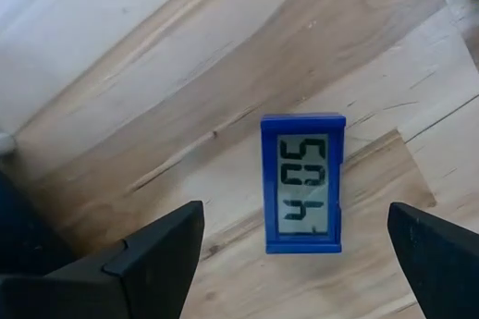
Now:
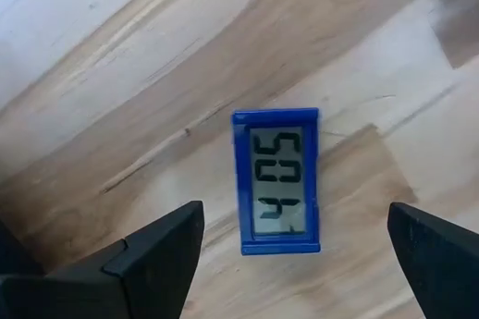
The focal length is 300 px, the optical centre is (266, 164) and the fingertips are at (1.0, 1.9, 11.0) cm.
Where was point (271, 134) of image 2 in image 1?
[297, 140]
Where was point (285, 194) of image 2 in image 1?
[309, 196]
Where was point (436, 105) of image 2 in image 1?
[461, 111]
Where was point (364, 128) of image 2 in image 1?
[388, 134]
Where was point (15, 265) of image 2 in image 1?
[52, 257]
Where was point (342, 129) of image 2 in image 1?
[366, 134]
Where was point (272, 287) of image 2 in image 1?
[293, 282]
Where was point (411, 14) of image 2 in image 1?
[440, 21]
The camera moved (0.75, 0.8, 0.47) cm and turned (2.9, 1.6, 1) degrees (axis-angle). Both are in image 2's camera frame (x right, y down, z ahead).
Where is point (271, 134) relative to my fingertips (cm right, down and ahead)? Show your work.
Same point in image 1: (297, 140)
Lens distortion: small
Corrected for the turn = (297, 140) rotated by (-2.9, -1.6, -1) degrees = (288, 155)
Shift in y = 155 − 134 = 21 px
Pixels from centre = 155 − 164 = -9 px
Depth = (focal length × move down − pixels from centre × move ahead) / shift = (300 × 0.8 − (-9) × 0.47) / 21 = (240 − (-4.23)) / 21 = 244.23 / 21 = 11.6 cm
Right of the camera = (x − centre x) × depth / focal length = (271 − 266) × 11.6 / 300 = 0.2 cm
Down from the camera = (y − centre y) × depth / focal length = (134 − 164) × 11.6 / 300 = -1.2 cm
From the fingertips = (right, down, depth) − fingertips = (0.2, -1.2, 11.6) − (1.0, 1.9, 11.0) = (-0.8, -3.1, 0.6) cm
Between the fingers? no
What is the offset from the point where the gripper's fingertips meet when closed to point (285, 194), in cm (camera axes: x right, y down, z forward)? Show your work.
Same point in image 1: (309, 196)
Lens distortion: small
Corrected for the turn = (309, 196) rotated by (-2.9, -1.6, -1) degrees = (301, 211)
Shift in y = 211 − 194 = 17 px
Pixels from centre = 211 − 164 = 47 px
Depth = (focal length × move down − pixels from centre × move ahead) / shift = (300 × 0.8 − 47 × 0.47) / 17 = (240 − 22.09) / 17 = 217.91 / 17 = 12.8 cm
Right of the camera = (x − centre x) × depth / focal length = (285 − 266) × 12.8 / 300 = 0.8 cm
Down from the camera = (y − centre y) × depth / focal length = (194 − 164) × 12.8 / 300 = 1.3 cm
From the fingertips = (right, down, depth) − fingertips = (0.8, 1.3, 12.8) − (1.0, 1.9, 11.0) = (-0.2, -0.6, 1.8) cm
Between the fingers? no
